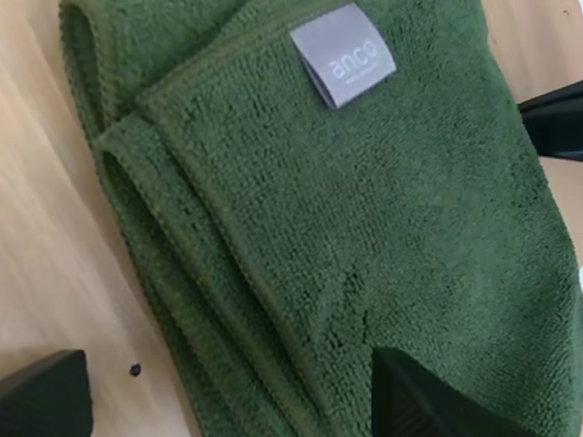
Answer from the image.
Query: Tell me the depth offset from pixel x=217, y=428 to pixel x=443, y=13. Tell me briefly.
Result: Pixel x=443, y=13 sits deeper in the scene than pixel x=217, y=428, by 5.4 centimeters.
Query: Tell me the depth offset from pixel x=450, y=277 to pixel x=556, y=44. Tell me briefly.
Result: Pixel x=556, y=44 sits deeper in the scene than pixel x=450, y=277, by 15.4 centimeters.
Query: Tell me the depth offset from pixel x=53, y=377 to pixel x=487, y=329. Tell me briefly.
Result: Pixel x=487, y=329 sits deeper in the scene than pixel x=53, y=377, by 8.7 centimeters.
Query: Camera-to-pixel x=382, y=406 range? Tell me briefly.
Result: The estimated depth of pixel x=382, y=406 from the camera is 10.4 centimeters.
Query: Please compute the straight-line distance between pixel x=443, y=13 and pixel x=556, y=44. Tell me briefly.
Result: Pixel x=443, y=13 and pixel x=556, y=44 sit about 19.0 centimeters from each other.
